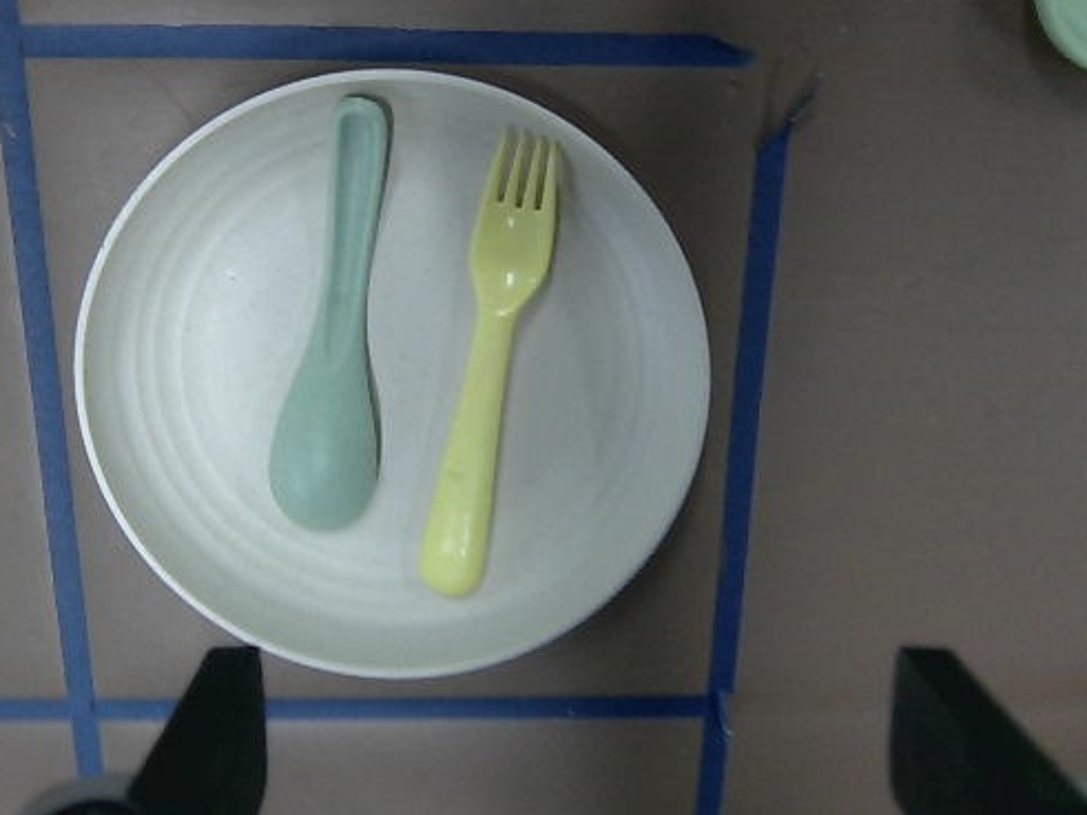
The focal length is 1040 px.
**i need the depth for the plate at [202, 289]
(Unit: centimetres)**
34.2

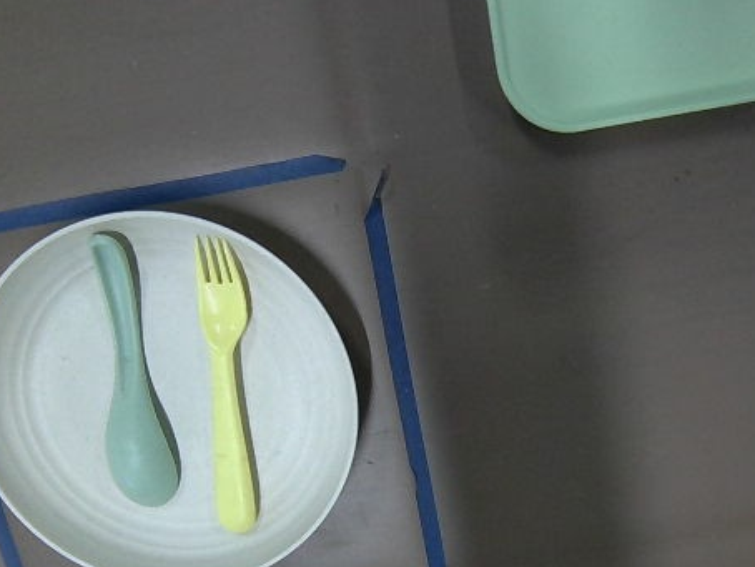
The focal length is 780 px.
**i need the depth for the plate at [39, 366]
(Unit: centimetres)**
41.6

